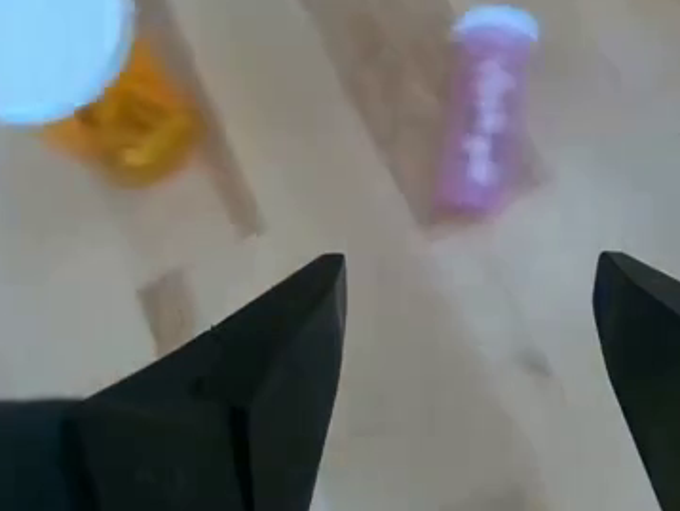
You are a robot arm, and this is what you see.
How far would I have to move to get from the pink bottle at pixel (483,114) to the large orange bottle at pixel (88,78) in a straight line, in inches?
Straight line: 4.8 inches.
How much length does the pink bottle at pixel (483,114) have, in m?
0.075 metres.
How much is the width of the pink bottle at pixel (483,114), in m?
The pink bottle at pixel (483,114): about 0.025 metres.
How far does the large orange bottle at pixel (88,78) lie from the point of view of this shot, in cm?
That's 13.6 centimetres.
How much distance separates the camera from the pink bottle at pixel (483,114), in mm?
Approximately 210 millimetres.
